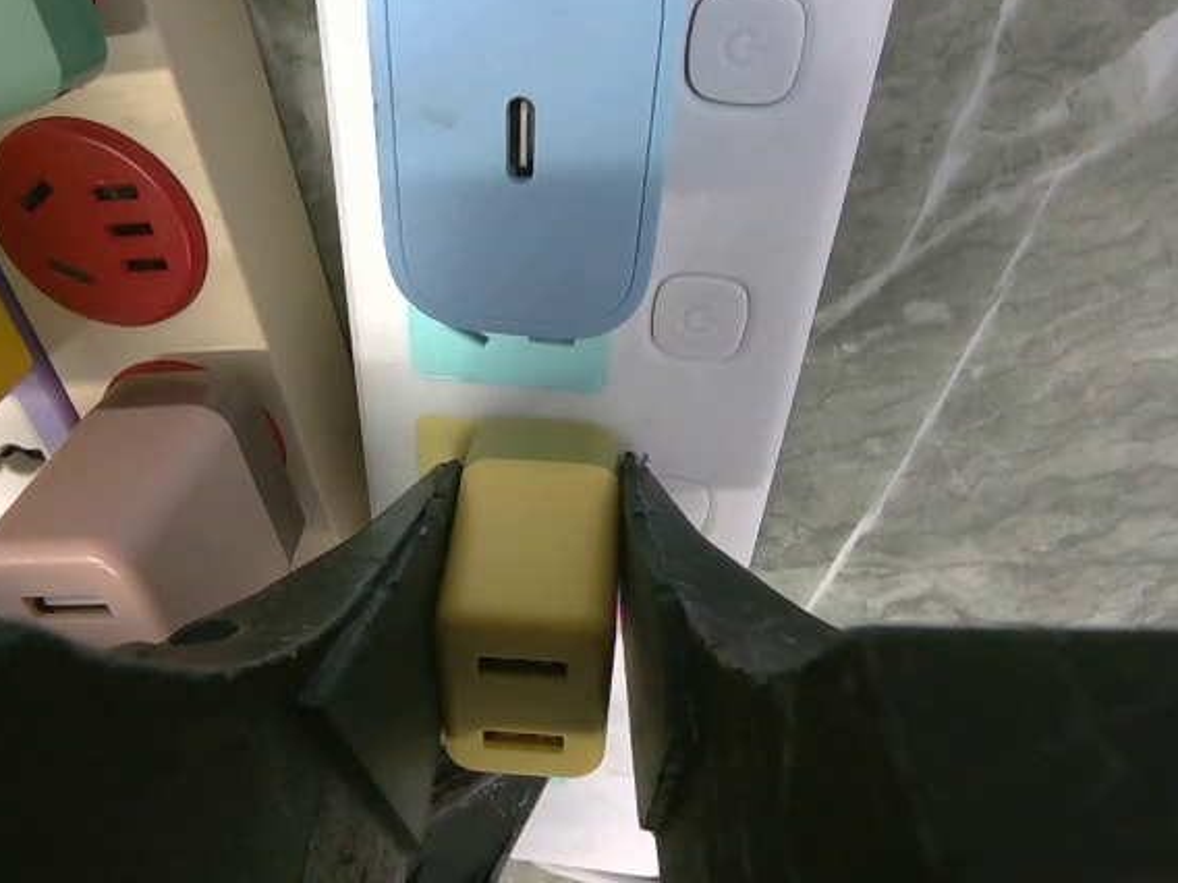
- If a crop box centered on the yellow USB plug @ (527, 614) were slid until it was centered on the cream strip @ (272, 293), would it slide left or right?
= left
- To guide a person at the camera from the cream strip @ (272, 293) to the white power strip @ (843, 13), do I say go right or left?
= right
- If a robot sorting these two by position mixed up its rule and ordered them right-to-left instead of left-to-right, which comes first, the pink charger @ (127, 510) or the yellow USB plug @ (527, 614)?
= the yellow USB plug
